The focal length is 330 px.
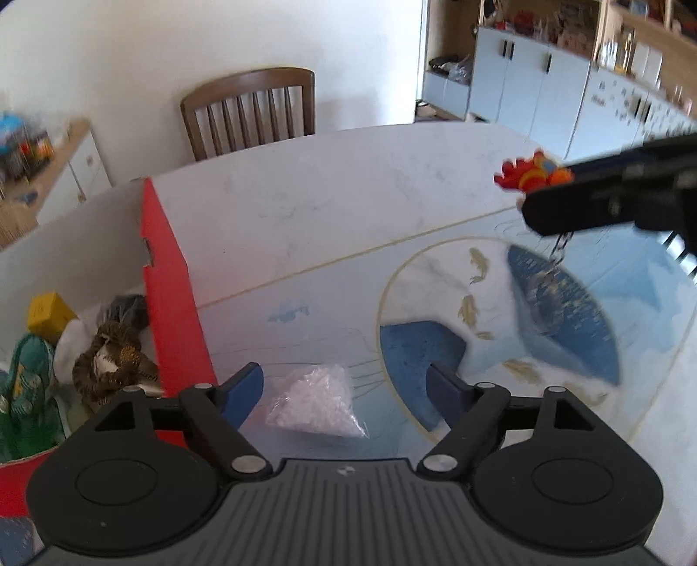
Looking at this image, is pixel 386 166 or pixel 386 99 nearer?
pixel 386 166

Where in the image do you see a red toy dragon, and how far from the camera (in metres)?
[529,172], 0.113 metres

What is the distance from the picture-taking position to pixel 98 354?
0.596 feet

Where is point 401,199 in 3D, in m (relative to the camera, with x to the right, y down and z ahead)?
(0.066, -0.109, 0.376)

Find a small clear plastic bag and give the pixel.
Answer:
(316, 403)

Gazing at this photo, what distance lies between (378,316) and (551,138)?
2.265 m

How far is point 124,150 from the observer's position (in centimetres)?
85.2

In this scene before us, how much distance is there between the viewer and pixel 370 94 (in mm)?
1148

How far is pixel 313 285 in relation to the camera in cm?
28.7

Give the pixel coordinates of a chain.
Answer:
(560,250)

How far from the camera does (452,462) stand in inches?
2.30

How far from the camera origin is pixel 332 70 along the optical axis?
1012 mm

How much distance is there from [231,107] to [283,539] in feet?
3.720

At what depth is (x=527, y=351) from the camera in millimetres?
238

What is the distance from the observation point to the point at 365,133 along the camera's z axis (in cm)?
50.8

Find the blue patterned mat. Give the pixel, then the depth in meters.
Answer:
(545, 314), 0.264 meters

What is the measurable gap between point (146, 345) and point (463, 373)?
0.844ft

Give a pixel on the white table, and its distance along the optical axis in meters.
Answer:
(349, 183), 0.399 meters

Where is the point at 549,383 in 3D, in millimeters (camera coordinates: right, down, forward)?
(163, 75, 217)

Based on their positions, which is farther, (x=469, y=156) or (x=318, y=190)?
(x=469, y=156)

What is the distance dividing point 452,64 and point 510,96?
732 millimetres

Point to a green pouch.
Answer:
(26, 383)

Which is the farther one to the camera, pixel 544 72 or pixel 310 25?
pixel 544 72
